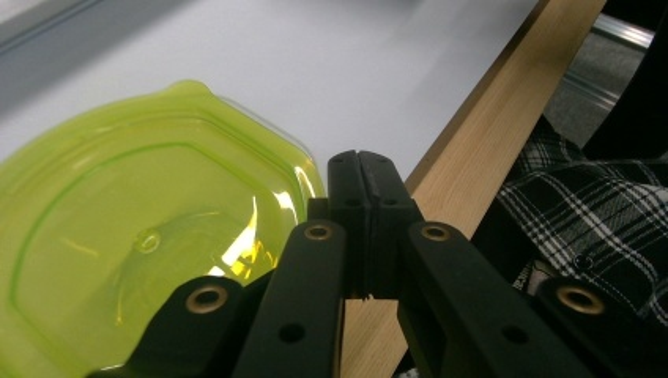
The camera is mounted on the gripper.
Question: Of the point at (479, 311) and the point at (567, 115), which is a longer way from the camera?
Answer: The point at (567, 115), by depth.

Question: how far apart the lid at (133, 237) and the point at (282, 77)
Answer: My estimate is 12.5 cm.

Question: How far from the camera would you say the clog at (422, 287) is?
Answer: No clog in view, so I can't say.

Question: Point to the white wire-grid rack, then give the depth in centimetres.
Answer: I can't see the white wire-grid rack here.

